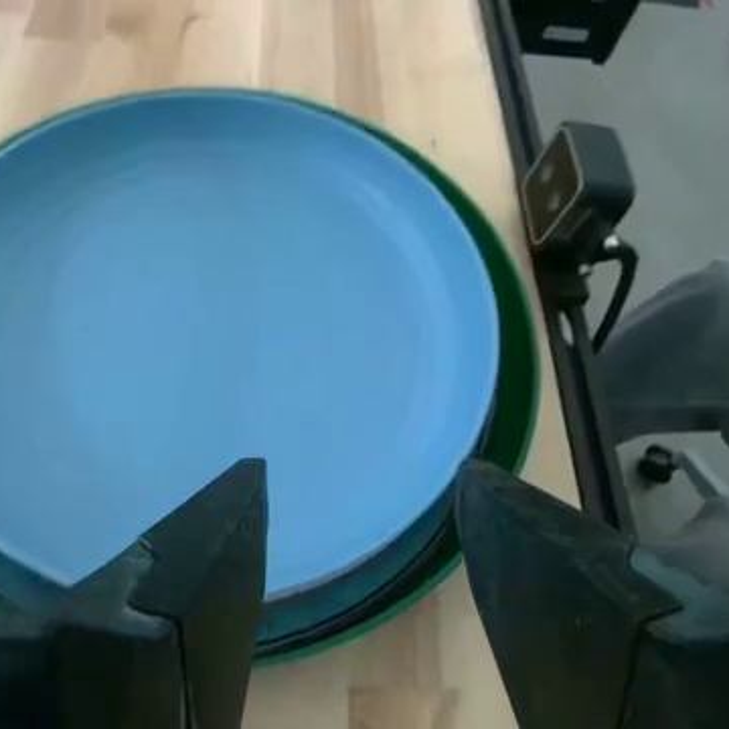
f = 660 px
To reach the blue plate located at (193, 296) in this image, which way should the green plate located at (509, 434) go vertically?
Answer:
up
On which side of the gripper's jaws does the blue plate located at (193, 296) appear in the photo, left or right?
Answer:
left
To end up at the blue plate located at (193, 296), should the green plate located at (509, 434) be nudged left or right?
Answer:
left
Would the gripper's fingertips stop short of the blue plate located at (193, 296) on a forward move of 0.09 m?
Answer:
Yes.
